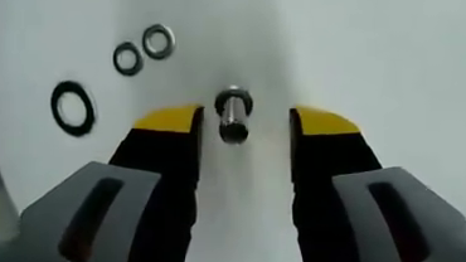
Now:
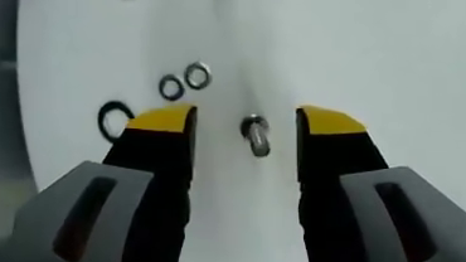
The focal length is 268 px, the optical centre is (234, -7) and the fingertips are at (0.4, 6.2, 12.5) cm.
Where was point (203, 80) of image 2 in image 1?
[164, 47]
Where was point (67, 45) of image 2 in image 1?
[19, 22]
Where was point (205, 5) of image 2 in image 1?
out of view
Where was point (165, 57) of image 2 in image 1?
[122, 22]
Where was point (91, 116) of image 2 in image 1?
[45, 101]
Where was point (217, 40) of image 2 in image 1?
out of view
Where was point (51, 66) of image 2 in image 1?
[5, 48]
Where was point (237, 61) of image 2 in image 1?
[206, 21]
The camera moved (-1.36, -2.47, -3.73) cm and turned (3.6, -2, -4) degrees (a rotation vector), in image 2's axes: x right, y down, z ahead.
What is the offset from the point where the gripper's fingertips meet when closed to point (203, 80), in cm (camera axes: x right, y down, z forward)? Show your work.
In image 1: (164, 47)
Lens distortion: small
Corrected for the turn = (164, 47) rotated by (-3.6, 2, 4) degrees = (169, 59)
Disparity in x = 169 − 203 = -34 px
Pixels from centre = 169 − 234 = -65 px
Depth = (focal length × move right − pixels from centre × move ahead) / disparity = (268 × (-1.36) − (-65) × (-3.73)) / (-34) = (-364.48 − 242.45) / (-34) = -606.93 / (-34) = 17.9 cm
Right of the camera ≈ -2.2 cm
Down from the camera ≈ 6.1 cm
Offset = (right, down, depth) − fingertips = (-2.2, 6.1, 17.9) − (0.4, 6.2, 12.5) = (-2.6, -0.1, 5.4) cm
Between the fingers? no
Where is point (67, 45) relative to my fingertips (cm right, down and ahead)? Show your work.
In image 1: (19, 22)
Lens distortion: too large to triangulate
Depth ≈ 18.9 cm
Right of the camera ≈ -14.0 cm
Down from the camera ≈ 4.4 cm
Offset = (right, down, depth) − fingertips = (-14.0, 4.4, 18.9) − (0.4, 6.2, 12.5) = (-14.4, -1.8, 6.4) cm
Between the fingers? no
